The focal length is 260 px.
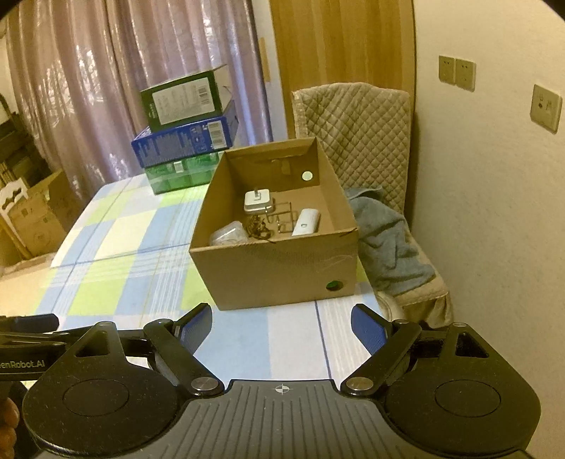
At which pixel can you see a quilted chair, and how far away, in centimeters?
(356, 120), 78.6 centimeters

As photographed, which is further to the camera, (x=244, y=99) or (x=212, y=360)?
(x=244, y=99)

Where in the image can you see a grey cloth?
[388,243]

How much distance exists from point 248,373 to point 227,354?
0.043 m

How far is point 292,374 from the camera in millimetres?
313

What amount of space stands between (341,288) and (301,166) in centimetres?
33.1

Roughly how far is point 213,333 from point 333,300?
18.7cm

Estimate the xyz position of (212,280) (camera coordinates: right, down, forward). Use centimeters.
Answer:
(-9.5, 5.0, 35.4)

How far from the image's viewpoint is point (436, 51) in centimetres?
57.4

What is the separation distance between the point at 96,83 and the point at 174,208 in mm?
1420

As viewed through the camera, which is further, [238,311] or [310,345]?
[238,311]

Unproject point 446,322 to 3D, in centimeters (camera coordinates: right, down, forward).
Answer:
(59.0, 28.1, 78.7)

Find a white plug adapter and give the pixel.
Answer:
(258, 201)

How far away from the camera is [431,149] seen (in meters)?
0.807

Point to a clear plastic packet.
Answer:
[229, 233]

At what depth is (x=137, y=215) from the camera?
664 millimetres

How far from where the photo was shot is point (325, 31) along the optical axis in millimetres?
627

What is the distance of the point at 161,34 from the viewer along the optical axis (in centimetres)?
108.8

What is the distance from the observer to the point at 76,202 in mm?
1228

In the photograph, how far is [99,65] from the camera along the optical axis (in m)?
1.091

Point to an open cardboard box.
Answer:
(282, 272)

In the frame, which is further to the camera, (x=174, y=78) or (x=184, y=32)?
(x=174, y=78)
